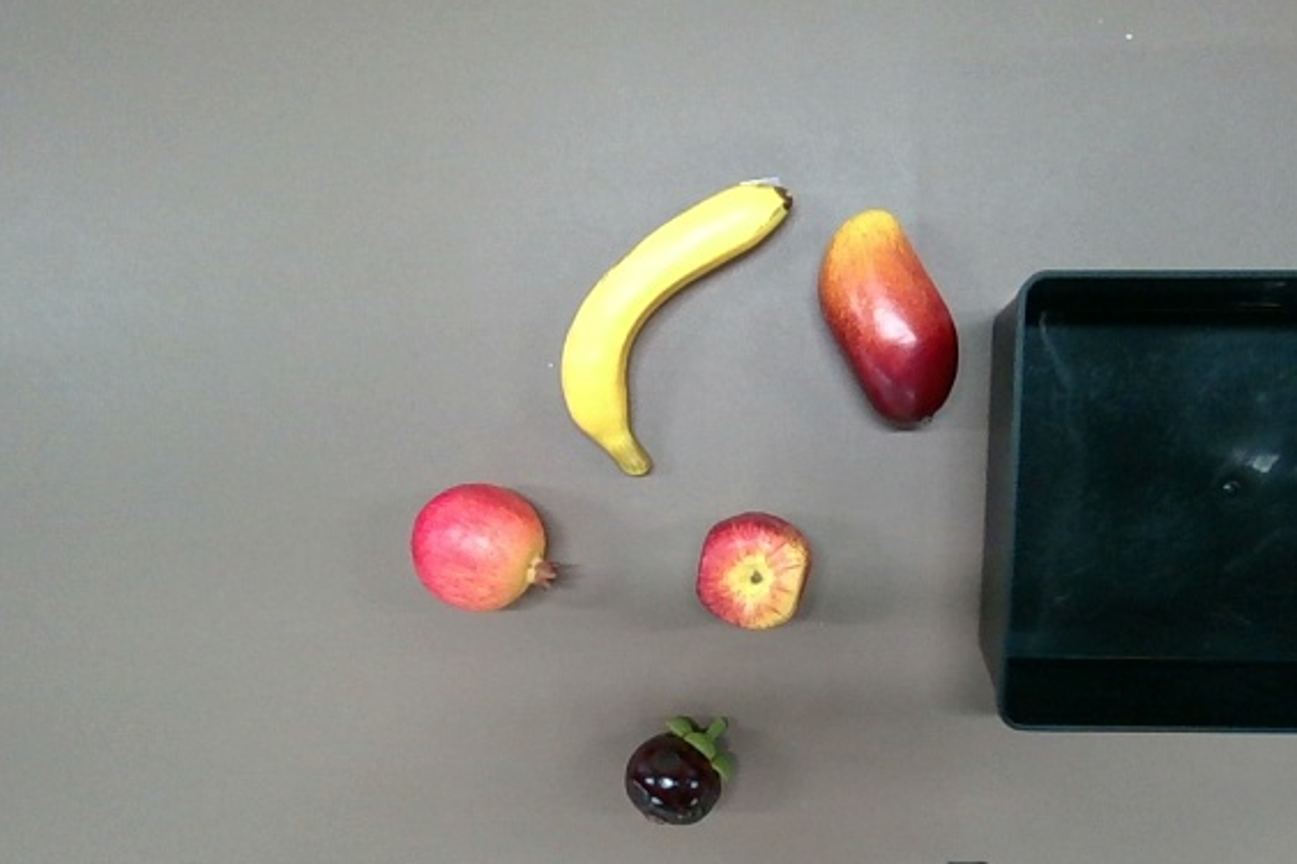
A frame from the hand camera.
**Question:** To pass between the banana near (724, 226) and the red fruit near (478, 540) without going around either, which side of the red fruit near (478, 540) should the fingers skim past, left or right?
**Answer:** right

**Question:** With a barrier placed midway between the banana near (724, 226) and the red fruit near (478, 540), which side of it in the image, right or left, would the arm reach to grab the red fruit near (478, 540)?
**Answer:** left

